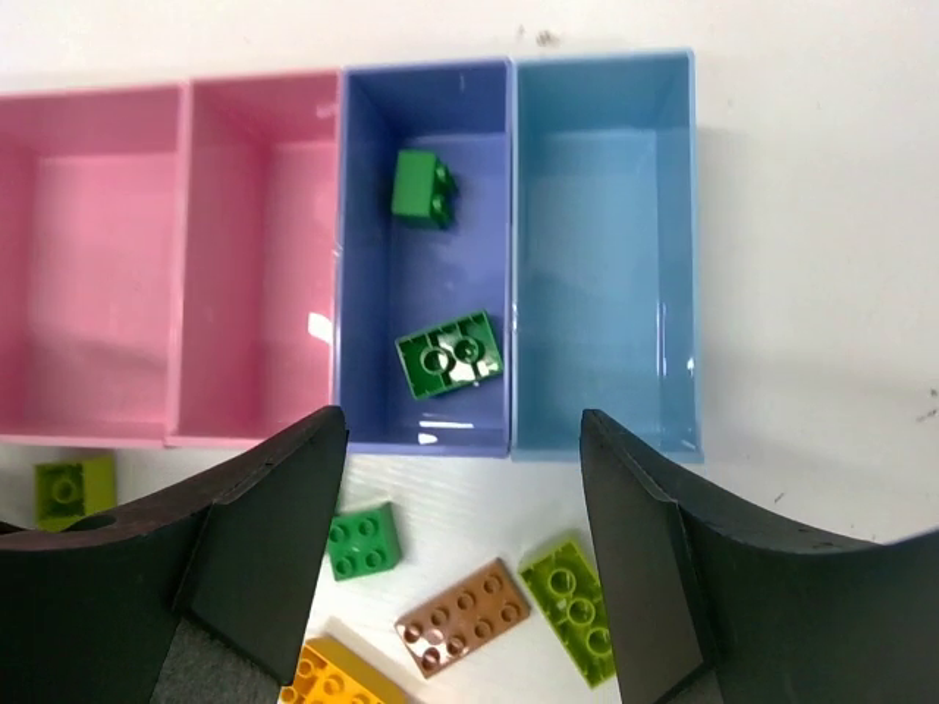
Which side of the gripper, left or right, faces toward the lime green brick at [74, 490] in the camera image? left
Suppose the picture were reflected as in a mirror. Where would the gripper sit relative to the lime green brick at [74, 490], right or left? left
